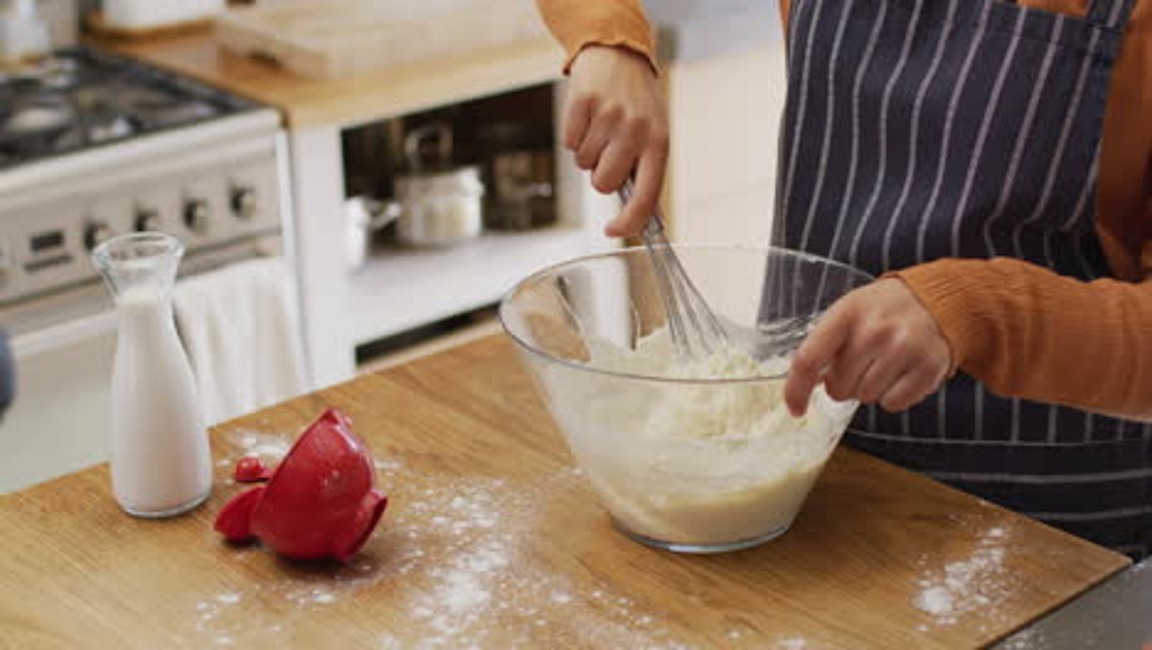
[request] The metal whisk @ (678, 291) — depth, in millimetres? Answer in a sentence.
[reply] From the lens, the metal whisk @ (678, 291) is about 1848 mm away.
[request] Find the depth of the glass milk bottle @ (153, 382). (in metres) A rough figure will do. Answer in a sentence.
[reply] The glass milk bottle @ (153, 382) lies at roughly 1.77 m from the camera.
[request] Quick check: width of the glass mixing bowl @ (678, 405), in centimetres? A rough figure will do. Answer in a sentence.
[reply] From the image, the width of the glass mixing bowl @ (678, 405) is estimated at 25 cm.
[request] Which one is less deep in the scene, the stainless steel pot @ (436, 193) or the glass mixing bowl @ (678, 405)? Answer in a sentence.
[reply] Checking the stainless steel pot @ (436, 193) against the glass mixing bowl @ (678, 405), the one with less depth is the glass mixing bowl.
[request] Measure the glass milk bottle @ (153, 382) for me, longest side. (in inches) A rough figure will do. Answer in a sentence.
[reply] At full length, the glass milk bottle @ (153, 382) measures close to 8 in.
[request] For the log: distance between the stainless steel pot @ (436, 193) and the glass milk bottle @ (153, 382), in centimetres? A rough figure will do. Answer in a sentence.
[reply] The straight-line distance between the stainless steel pot @ (436, 193) and the glass milk bottle @ (153, 382) is 123 cm.
